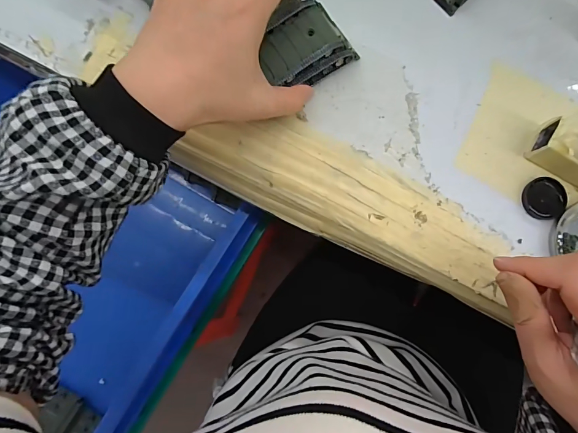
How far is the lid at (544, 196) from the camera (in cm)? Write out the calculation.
Edges: (520, 199), (567, 199)
Physical span ≈ 4.0 cm
Span in pixels = 567 - 520 = 47 px
Focal length ≈ 350 px
Distance from the camera = focal length * physical span / span in pixels = 350 * 4.0 / 47 = 29.8 cm
